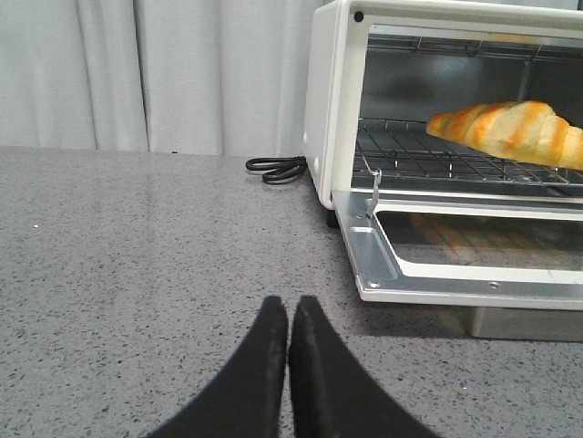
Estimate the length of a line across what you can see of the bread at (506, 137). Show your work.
Physical size ≈ 5.3 cm
Edges: (503, 157), (512, 102)
Size in the image = √((512 − 503)² + (157 − 102)²) = 56 px
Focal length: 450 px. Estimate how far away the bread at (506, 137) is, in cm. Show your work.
Distance from the camera = focal length × physical size ÷ size in the image = 450 × 5.3 ÷ 56 = 42.6 cm
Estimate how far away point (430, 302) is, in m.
0.27
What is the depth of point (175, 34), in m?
0.60
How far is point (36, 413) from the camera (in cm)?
20.9
